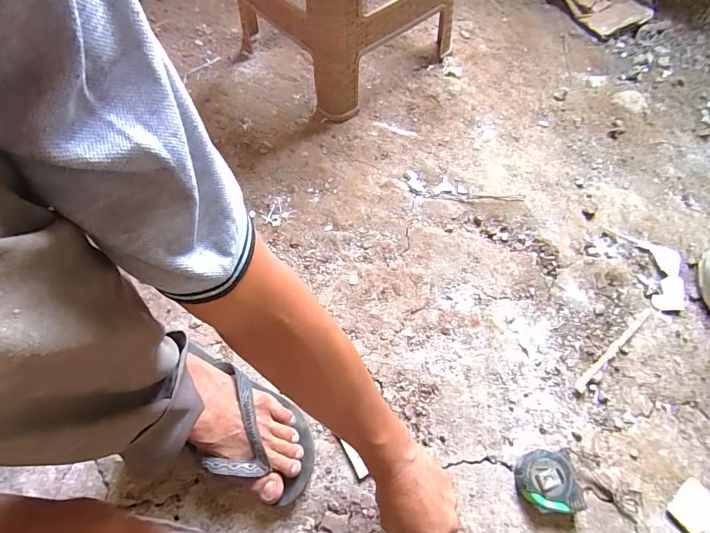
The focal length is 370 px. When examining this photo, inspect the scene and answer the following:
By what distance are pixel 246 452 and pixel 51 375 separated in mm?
344

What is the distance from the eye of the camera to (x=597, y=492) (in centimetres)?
48.5

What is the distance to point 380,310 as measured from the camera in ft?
1.934

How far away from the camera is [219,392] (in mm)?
460

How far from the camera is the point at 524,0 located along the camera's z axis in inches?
40.71

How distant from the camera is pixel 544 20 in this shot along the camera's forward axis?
3.249 ft

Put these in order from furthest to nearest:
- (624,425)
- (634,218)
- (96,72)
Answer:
(634,218), (624,425), (96,72)

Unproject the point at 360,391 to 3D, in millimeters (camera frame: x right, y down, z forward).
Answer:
(5, 110, 326)

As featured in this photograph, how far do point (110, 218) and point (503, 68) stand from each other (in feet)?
3.094

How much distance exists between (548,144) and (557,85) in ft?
0.637

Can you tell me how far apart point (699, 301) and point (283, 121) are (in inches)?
32.18

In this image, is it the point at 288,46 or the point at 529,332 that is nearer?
the point at 529,332

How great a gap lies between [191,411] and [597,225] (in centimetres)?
70.5

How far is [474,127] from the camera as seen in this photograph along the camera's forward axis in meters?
0.777

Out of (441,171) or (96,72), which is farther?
(441,171)

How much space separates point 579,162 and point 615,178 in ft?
0.248

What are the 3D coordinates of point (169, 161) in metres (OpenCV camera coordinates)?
(-0.079, -0.044, 0.157)

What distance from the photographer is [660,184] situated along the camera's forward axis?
73.8 cm

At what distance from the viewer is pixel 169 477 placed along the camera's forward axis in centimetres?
48.5

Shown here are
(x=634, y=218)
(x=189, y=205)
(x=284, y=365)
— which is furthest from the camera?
(x=634, y=218)

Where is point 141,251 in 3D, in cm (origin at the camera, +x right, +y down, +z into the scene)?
(-9.8, -0.7, 17.1)

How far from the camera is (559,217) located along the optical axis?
0.675 meters

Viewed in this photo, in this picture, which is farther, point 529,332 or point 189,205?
point 529,332
